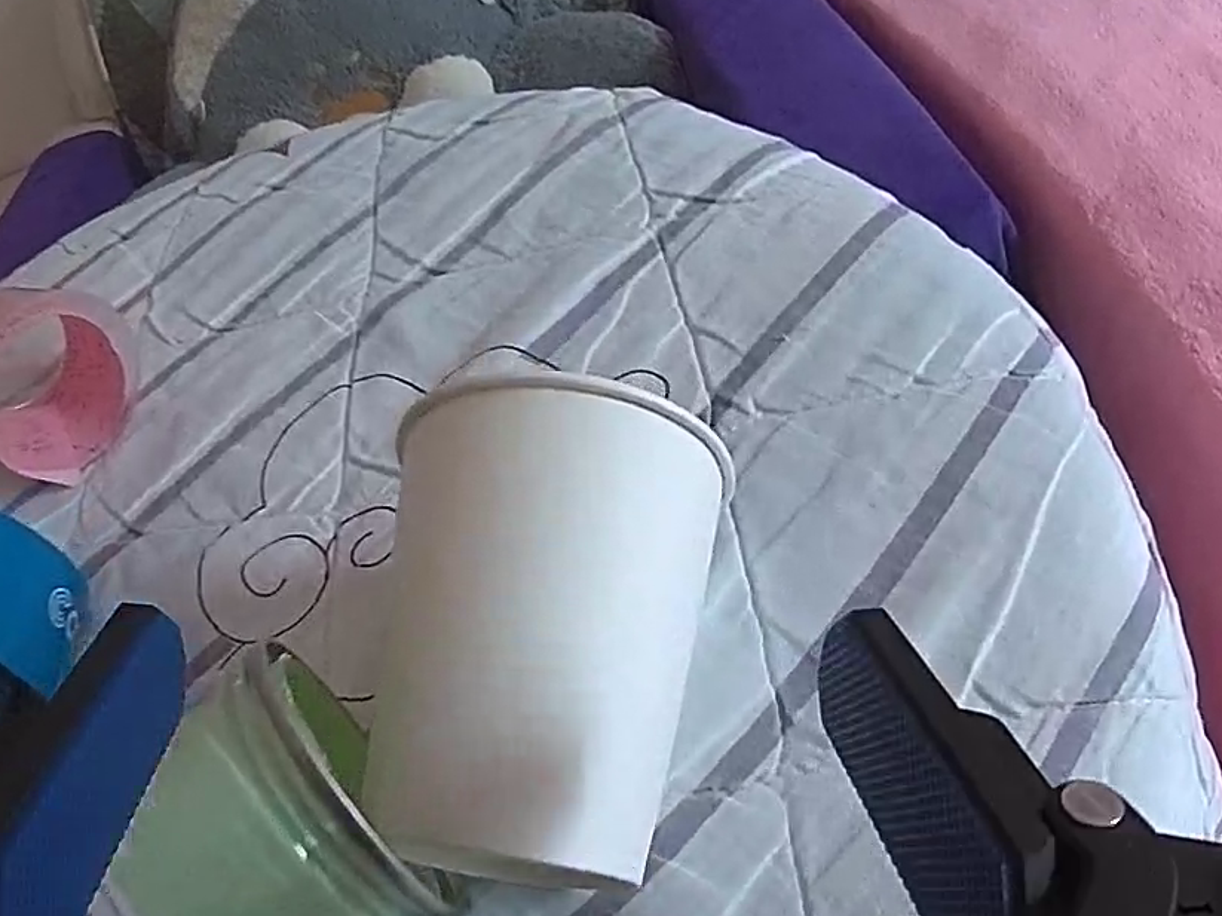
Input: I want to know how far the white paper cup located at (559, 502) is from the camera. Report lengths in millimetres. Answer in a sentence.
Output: The z-distance from the camera to the white paper cup located at (559, 502) is 159 mm.
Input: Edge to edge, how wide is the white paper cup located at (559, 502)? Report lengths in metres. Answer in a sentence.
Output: Width-wise, the white paper cup located at (559, 502) comes in at 0.054 m.
